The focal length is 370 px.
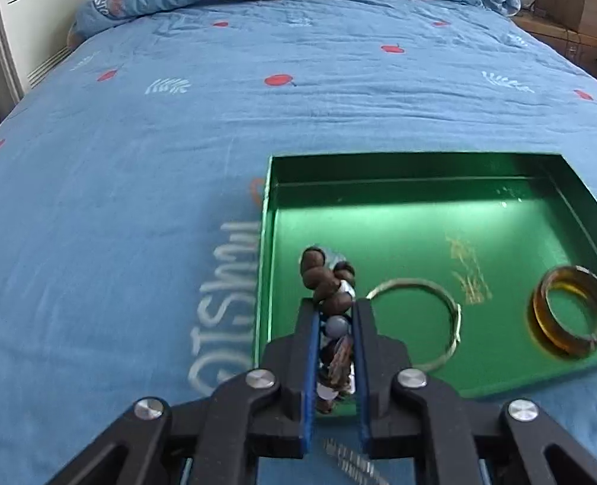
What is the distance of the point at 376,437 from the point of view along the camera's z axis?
6.5 centimetres

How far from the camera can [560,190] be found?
303 mm

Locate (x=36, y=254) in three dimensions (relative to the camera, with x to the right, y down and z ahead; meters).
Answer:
(-0.267, 0.018, 0.299)

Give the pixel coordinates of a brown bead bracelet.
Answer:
(327,275)

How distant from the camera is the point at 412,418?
0.07 meters

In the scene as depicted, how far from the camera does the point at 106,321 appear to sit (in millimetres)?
248

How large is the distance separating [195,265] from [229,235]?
3.9 centimetres

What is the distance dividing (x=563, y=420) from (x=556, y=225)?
18.7cm

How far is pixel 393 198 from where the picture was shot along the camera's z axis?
31.3 centimetres

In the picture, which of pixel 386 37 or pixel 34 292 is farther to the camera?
pixel 386 37

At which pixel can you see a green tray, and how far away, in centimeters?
(460,166), 31.4 centimeters

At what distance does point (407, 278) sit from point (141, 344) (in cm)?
19.7

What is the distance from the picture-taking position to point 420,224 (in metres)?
0.29

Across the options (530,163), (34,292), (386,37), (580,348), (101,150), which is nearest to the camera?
(580,348)

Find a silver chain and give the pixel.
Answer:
(372, 477)

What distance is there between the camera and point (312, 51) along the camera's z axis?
58.4cm

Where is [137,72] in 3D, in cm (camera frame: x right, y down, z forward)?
(-31.1, -31.0, 58.4)

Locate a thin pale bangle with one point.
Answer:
(446,296)

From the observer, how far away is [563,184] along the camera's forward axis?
298 millimetres

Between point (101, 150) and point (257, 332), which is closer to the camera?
point (257, 332)

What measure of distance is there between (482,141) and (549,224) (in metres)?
0.14

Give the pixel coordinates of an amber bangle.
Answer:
(573, 317)
